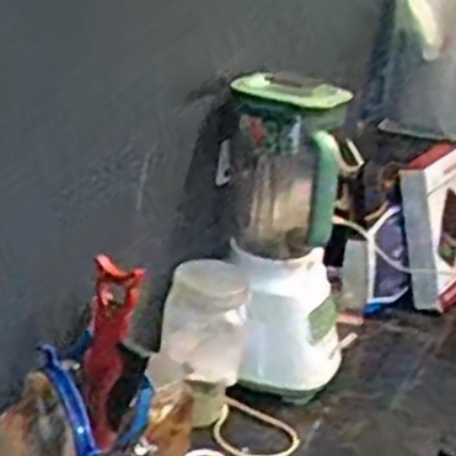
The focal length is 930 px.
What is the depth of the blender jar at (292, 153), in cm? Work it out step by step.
Edge pixels: (294, 73), (265, 256)
Physical size ≈ 22.6 cm
Size in pixels = √((294 − 265)² + (256 − 73)²) = 185 px
Depth = focal length × physical size / size in pixels = 930 × 22.6 / 185 = 113.6 cm
